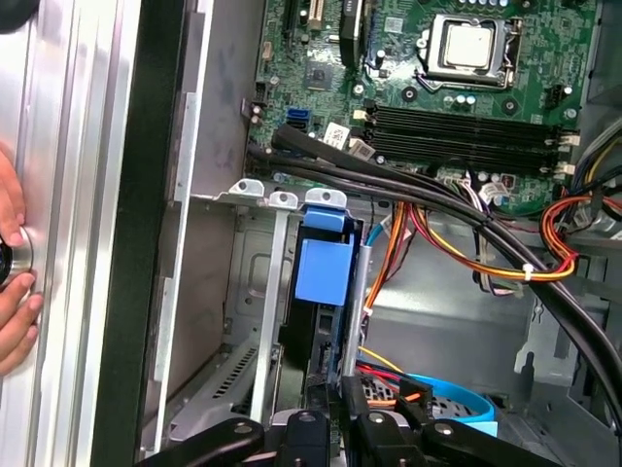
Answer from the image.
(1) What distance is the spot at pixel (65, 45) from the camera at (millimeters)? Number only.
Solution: 337
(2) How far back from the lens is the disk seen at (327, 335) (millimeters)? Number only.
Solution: 169
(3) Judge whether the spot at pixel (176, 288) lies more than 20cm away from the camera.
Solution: Nope.
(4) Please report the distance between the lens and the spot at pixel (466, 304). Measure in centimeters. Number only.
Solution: 31.2
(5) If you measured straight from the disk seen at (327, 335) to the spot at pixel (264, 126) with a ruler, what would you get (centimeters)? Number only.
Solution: 19.3
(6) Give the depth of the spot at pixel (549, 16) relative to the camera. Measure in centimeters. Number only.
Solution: 28.2
